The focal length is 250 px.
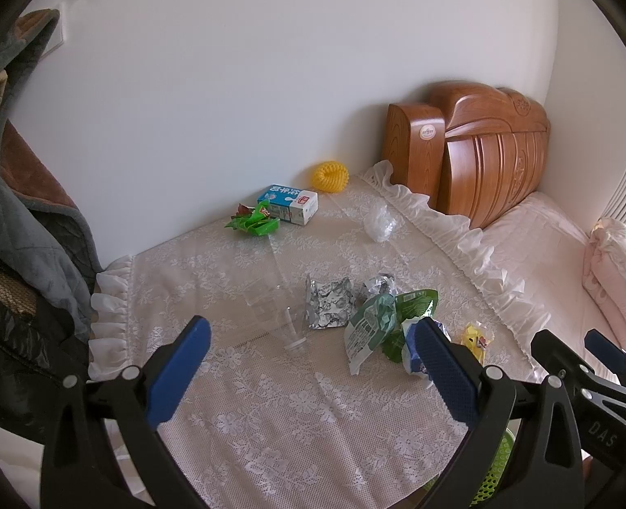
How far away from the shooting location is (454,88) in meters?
0.472

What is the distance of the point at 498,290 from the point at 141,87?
2.284 feet

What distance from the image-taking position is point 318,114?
0.461m

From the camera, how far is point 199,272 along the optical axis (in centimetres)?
41.6

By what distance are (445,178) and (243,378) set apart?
63.5 centimetres

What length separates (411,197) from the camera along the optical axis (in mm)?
513

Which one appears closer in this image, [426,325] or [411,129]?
[426,325]

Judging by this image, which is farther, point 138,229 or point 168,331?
point 138,229

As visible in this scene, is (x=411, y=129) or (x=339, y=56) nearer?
(x=339, y=56)

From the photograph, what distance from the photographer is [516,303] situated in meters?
0.320

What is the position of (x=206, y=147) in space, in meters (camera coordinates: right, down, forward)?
(-0.198, -0.199, 0.409)

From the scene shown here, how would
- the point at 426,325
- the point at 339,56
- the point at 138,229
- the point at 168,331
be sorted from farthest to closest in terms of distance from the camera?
the point at 138,229
the point at 339,56
the point at 168,331
the point at 426,325

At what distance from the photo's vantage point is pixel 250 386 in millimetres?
288

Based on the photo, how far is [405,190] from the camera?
530mm

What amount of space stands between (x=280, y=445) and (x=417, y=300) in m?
0.265

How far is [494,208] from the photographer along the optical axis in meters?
0.814

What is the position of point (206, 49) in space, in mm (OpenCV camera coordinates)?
(-178, -343, 288)

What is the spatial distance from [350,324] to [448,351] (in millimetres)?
243

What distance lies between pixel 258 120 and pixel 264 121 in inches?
0.46

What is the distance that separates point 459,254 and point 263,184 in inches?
16.31

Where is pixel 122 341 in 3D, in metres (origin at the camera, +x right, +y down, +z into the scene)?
(-0.316, 0.145, 0.312)

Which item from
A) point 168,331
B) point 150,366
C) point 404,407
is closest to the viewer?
point 150,366

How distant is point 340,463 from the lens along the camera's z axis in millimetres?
219
